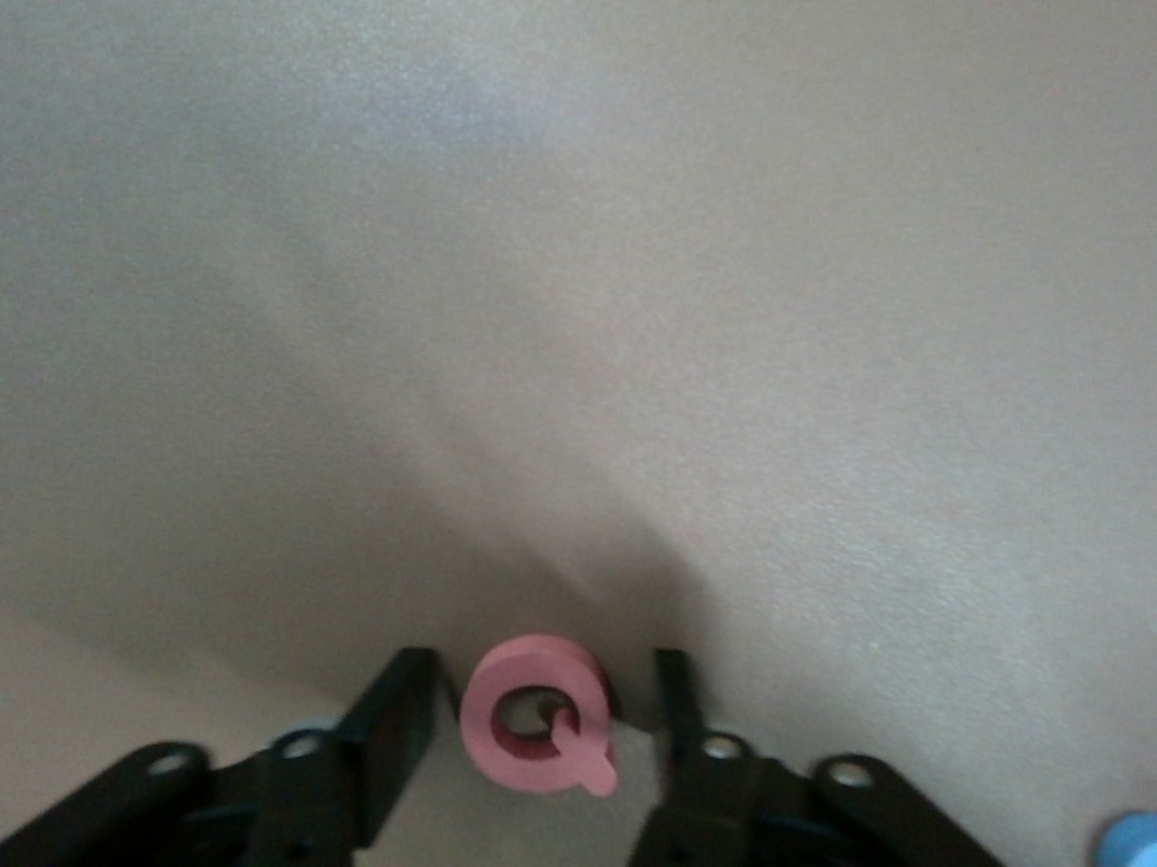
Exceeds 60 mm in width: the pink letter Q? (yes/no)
no

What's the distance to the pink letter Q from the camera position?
The depth is 147 mm.

